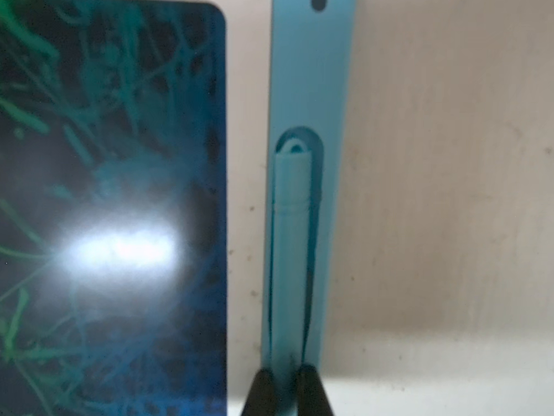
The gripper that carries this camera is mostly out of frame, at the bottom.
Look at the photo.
Input: How far left/right, up/down and in/out from the fingertips is the blue-framed writing tablet at (312,54) in centimeters? Reply in plain English.
Output: Head 0.7 cm right, 7.6 cm up and 1.6 cm forward.
Input: I want to know how far the slim pale-blue plastic stylus at (291,256) is from the camera. [centimeters] Reply in plain English.
Output: Roughly 8.9 cm.
Input: Please state the horizontal and vertical adjustment that aligns the gripper's axis with the slim pale-blue plastic stylus at (291,256). [centimeters] Reply in plain English.
Output: Move 0.3 cm right and 3.4 cm up.
